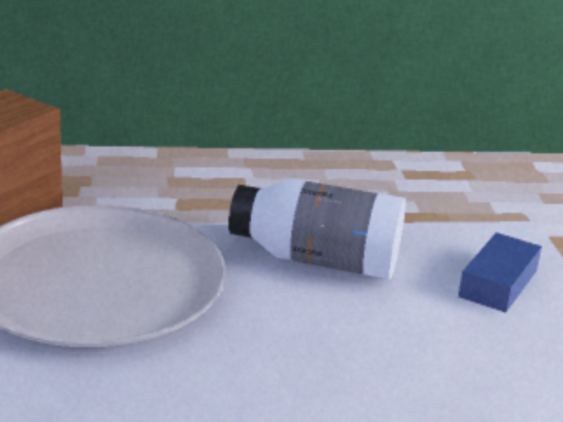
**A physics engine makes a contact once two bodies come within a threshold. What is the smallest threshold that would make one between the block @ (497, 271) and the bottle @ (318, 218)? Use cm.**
3.9

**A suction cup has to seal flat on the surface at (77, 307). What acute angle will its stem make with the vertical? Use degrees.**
0

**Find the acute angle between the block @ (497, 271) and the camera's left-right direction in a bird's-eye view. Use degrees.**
61

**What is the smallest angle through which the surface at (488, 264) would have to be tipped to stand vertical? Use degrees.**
90

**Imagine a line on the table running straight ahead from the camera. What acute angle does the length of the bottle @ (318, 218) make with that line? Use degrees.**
78

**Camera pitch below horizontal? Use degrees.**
28

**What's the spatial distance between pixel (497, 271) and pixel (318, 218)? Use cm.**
10.4

